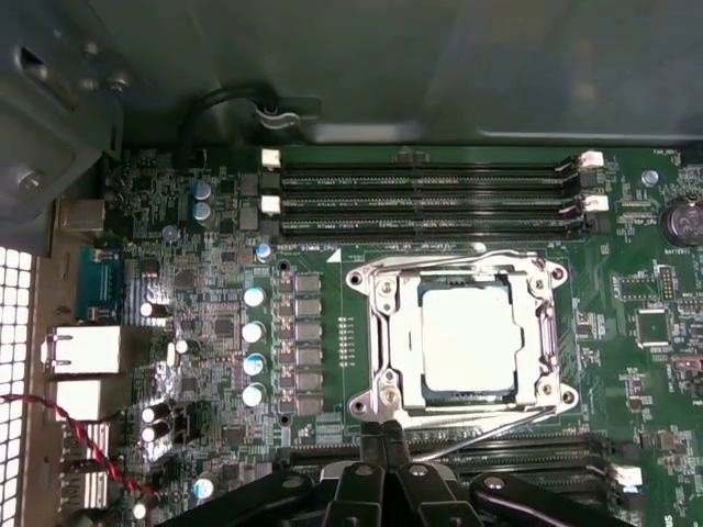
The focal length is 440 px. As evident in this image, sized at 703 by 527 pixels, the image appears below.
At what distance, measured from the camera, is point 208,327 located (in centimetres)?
18.9

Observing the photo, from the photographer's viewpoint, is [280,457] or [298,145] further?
[298,145]

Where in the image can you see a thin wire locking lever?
[482,433]

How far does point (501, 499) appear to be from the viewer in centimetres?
9.8

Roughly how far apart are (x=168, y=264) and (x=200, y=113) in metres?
0.067

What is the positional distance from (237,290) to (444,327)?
91mm

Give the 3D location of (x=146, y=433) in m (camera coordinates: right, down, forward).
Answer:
(-0.080, 0.064, 0.170)

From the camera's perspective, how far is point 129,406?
7.15 inches

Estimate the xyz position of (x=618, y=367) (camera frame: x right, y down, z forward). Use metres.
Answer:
(0.124, 0.045, 0.199)

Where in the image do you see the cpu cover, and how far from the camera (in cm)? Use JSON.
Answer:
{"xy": [542, 328], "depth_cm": 19.3}

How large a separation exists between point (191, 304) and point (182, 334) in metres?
0.013

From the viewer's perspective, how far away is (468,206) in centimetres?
20.1

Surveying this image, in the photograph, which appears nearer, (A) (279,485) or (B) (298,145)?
(A) (279,485)

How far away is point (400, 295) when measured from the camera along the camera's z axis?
0.190 meters

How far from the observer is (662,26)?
0.432 ft

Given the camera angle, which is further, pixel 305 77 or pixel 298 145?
pixel 298 145

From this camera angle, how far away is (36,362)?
151 millimetres

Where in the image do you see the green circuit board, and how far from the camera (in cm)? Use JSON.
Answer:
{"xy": [331, 340], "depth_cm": 19.1}

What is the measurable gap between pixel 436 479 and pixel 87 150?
143 millimetres

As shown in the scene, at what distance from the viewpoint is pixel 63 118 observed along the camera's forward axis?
0.125 m
